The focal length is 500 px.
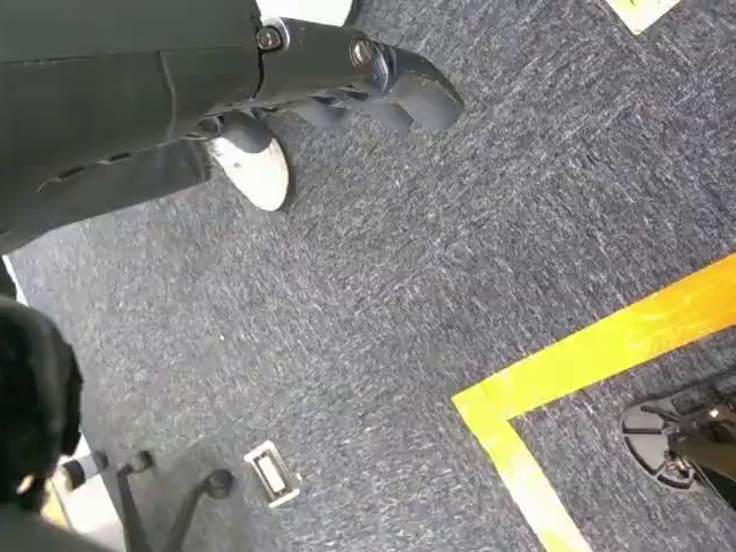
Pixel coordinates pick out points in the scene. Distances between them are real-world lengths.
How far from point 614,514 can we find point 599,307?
0.547ft

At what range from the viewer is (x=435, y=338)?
457 millimetres

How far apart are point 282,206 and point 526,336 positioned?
27.1cm

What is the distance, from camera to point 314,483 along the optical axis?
1.819 feet

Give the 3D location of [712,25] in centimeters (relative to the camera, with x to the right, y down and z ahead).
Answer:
(22.3, -16.2, 33.5)

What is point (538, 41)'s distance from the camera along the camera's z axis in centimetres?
38.3

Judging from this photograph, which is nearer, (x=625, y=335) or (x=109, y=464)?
(x=625, y=335)

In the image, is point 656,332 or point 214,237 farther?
point 214,237

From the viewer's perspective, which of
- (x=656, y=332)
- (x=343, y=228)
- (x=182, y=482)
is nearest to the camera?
(x=656, y=332)

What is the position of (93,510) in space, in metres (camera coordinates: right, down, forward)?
(-0.442, 0.378, 0.762)

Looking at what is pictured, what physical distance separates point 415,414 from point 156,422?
407 millimetres

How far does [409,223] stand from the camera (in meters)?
0.454

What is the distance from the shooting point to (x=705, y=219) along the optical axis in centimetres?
35.1

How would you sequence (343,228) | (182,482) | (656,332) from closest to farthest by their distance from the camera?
(656,332) → (343,228) → (182,482)

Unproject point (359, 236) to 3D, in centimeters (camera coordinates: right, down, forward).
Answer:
(-0.9, -3.8, 48.1)

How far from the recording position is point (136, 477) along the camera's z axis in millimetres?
722

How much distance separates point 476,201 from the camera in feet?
1.386

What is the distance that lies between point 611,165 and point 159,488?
0.700 meters

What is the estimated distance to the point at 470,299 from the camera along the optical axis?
43.7 centimetres

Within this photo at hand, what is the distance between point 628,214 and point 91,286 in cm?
68.6

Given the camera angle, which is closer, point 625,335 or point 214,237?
point 625,335

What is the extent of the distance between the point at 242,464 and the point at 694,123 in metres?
0.570

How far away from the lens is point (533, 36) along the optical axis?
384 mm
